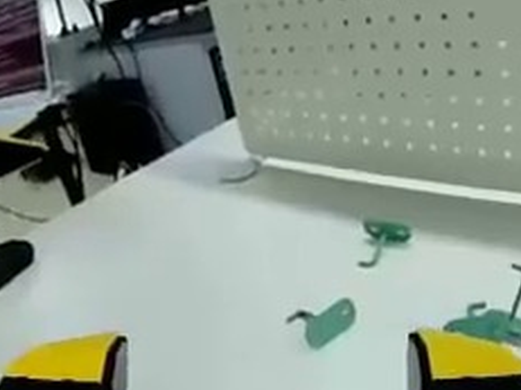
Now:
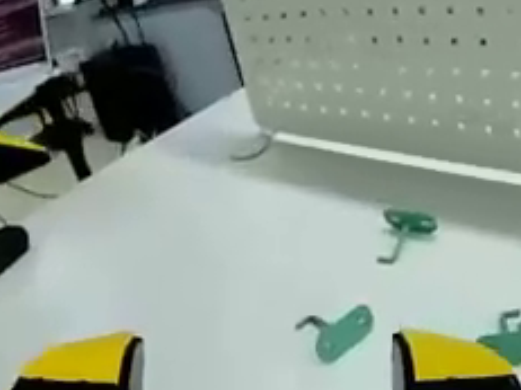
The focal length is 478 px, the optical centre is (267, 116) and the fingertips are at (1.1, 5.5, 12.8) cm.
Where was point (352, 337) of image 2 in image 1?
[337, 327]
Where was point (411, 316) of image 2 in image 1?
[388, 310]
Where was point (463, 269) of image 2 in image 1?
[435, 270]
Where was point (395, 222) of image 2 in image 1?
[374, 232]
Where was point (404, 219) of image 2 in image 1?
[382, 229]
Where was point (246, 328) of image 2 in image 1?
[238, 323]
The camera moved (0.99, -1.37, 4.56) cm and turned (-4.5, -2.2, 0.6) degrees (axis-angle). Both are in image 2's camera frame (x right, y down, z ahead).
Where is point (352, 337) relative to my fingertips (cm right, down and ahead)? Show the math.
Match in image 1: (337, 327)
Lens distortion: noticeable, but triangulation still works here
Without the rotation = (337, 327) rotated by (4.5, 2.2, -0.6) degrees = (355, 284)
Parallax in y = 284 - 337 = -53 px
Pixels from centre = 284 - 116 = 168 px
Depth = (focal length × move down - pixels from centre × move ahead) / parallax = (478 × (-1.37) - 168 × 4.56) / (-53) = (-654.86 - 766.08) / (-53) = -1420.94 / (-53) = 26.8 cm
Right of the camera ≈ 5.3 cm
Down from the camera ≈ 13.6 cm
From the fingertips = (right, down, depth) - fingertips = (5.3, 13.6, 26.8) - (1.1, 5.5, 12.8) = (4.2, 8.1, 14.0) cm
Would the fingertips close on that exact spot? no
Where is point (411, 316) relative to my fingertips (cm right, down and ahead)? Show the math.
Match in image 1: (388, 310)
Lens distortion: noticeable, but triangulation still works here
Without the rotation = (388, 310) rotated by (4.5, 2.2, -0.6) degrees = (406, 268)
Parallax in y = 268 - 316 = -48 px
Pixels from centre = 268 - 116 = 152 px
Depth = (focal length × move down - pixels from centre × move ahead) / parallax = (478 × (-1.37) - 152 × 4.56) / (-48) = (-654.86 - 693.12) / (-48) = -1347.98 / (-48) = 28.1 cm
Right of the camera ≈ 9.4 cm
Down from the camera ≈ 13.0 cm
From the fingertips = (right, down, depth) - fingertips = (9.4, 13.0, 28.1) - (1.1, 5.5, 12.8) = (8.3, 7.5, 15.3) cm
Would the fingertips close on that exact spot? no
